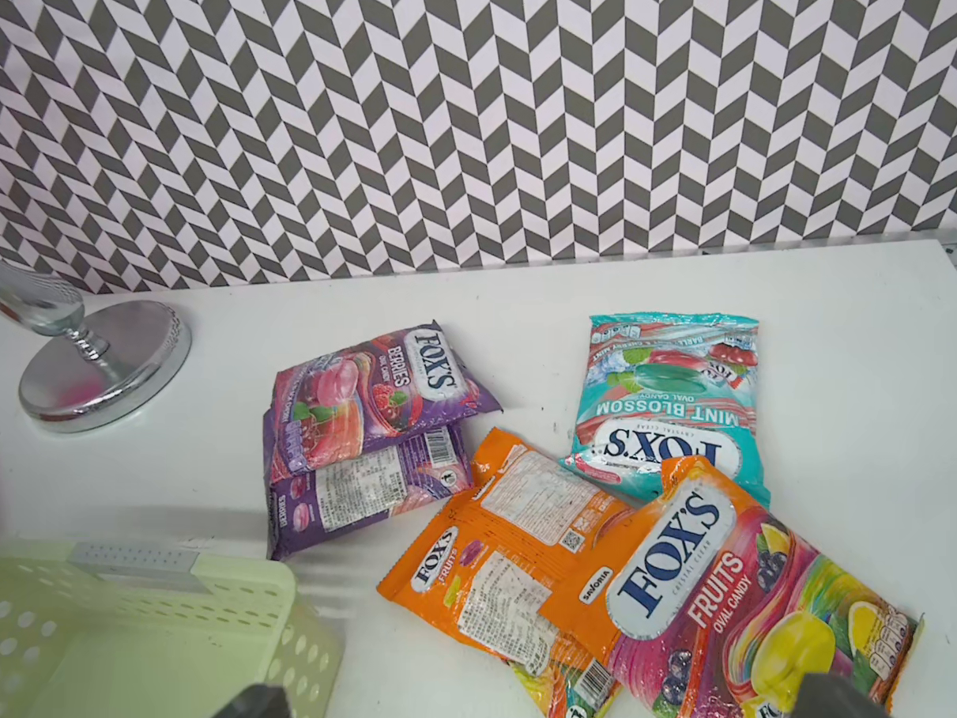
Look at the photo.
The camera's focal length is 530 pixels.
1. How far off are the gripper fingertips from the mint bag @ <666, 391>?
32.1 cm
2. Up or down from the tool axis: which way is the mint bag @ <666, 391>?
down
